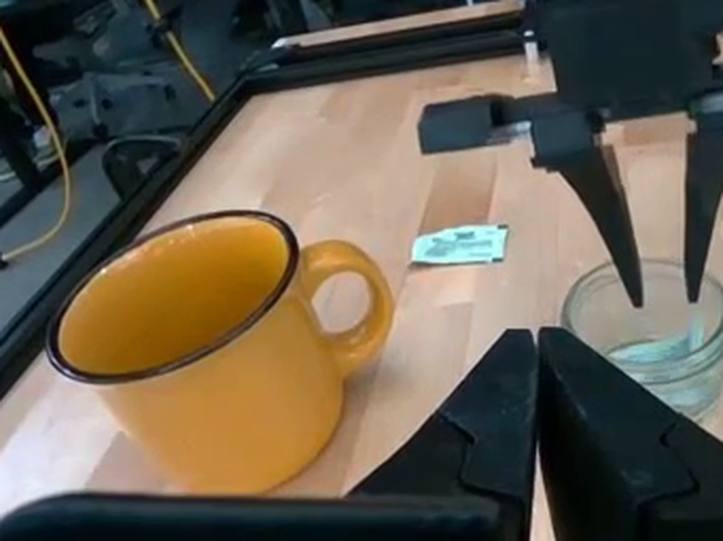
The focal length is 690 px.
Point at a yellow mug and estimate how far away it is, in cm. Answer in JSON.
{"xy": [187, 329], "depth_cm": 35.1}
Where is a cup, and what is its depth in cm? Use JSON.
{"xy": [664, 340], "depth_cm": 29.6}
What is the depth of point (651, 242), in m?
0.42
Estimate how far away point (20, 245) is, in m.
2.56
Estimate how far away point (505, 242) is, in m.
0.45
